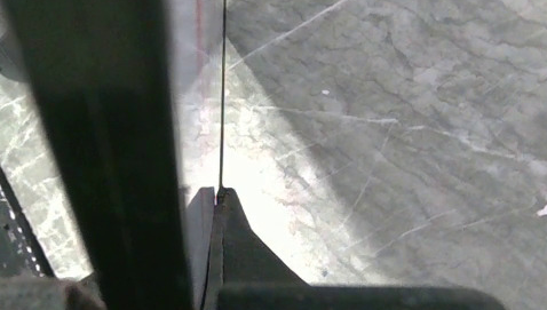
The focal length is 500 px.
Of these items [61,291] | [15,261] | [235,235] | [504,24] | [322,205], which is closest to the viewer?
[61,291]

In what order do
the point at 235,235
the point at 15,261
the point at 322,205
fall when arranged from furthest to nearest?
the point at 15,261
the point at 322,205
the point at 235,235

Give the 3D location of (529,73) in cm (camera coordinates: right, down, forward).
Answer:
(12.6, -4.1, 25.6)

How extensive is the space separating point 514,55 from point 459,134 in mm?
48

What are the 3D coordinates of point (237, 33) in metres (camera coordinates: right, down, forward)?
(-0.026, -0.084, 0.341)

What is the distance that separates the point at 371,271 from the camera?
278 mm

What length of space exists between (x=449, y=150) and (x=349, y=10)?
0.10 m

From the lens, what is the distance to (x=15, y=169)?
43.3cm

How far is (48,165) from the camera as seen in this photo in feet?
1.35

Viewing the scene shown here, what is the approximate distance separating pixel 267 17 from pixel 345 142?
103 mm

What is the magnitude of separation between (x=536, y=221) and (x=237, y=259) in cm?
20.2

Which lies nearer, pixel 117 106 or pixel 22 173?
pixel 117 106

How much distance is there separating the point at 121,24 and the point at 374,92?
26.2 centimetres

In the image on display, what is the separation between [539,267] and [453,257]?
3.7cm

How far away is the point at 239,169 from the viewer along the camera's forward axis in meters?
0.32

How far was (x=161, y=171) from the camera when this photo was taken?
0.05 metres

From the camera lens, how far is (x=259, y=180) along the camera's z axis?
0.32 metres

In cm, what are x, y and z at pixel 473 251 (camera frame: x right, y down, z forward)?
(9.8, 4.7, 25.7)

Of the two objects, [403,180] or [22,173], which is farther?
[22,173]

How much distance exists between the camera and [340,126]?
0.976ft

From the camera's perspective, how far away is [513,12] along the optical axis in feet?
0.86

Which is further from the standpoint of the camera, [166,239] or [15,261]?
[15,261]

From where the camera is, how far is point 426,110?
0.28 m
